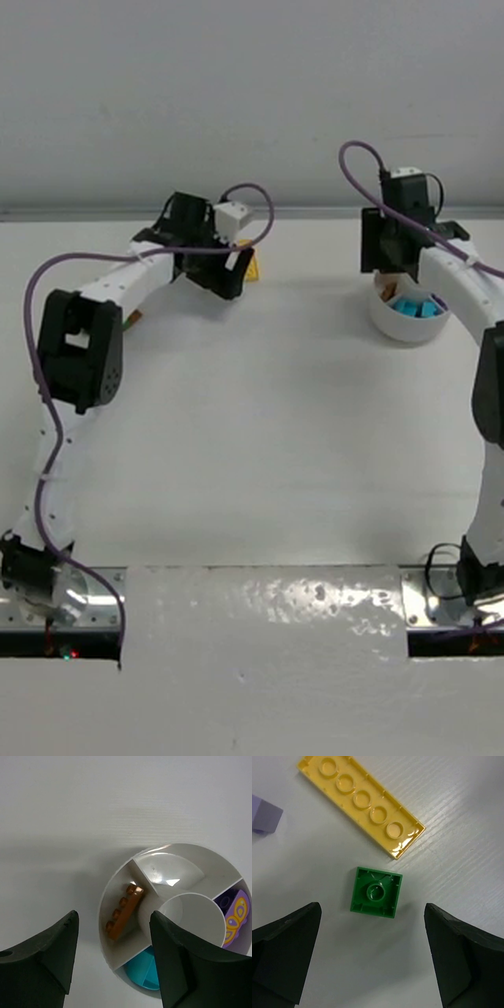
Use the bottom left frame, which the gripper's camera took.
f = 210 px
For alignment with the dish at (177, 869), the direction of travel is right.
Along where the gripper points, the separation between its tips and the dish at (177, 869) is 4.0 inches.
